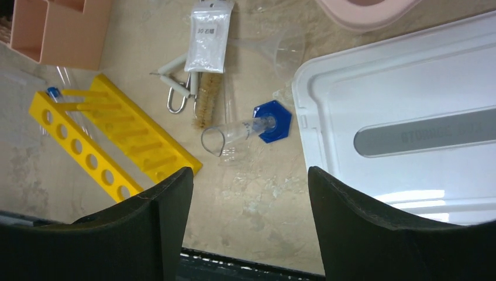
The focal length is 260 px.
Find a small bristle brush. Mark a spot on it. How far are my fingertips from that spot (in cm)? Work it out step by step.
Where the fingertips would meet: at (250, 170), depth ≈ 15.0 cm
Small bristle brush: at (210, 81), depth ≈ 34.7 cm
Ahead = object depth - fingertip depth = 34.7 - 15.0 = 19.7 cm
Right of the fingertips ≈ -5.6 cm
Down from the fingertips ≈ -10.1 cm
Straight-line distance = √(ahead² + right² + down²) = √(19.7² + (-5.6)² + (-10.1)²) = 22.8 cm
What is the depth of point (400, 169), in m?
0.285
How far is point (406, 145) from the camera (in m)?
0.279
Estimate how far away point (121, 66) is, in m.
0.409
